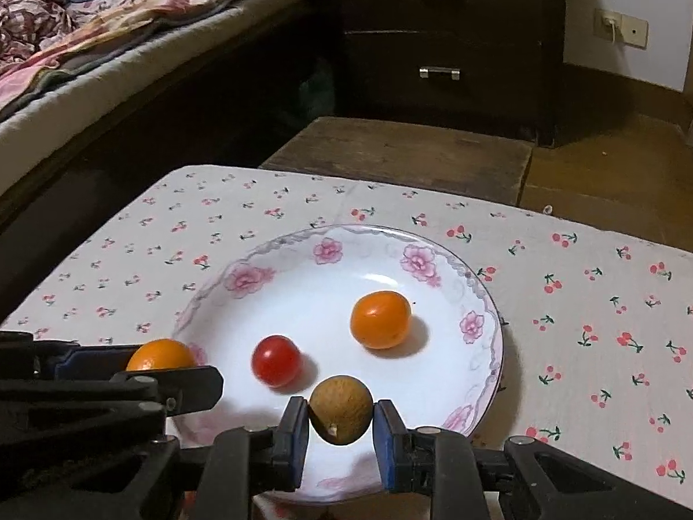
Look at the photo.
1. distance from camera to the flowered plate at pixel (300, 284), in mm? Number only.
295
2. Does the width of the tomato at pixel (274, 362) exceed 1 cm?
yes
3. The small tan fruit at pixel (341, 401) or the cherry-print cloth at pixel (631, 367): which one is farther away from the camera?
cherry-print cloth
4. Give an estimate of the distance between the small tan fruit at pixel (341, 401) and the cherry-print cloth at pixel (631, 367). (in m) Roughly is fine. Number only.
0.19
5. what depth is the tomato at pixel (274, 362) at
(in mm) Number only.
234
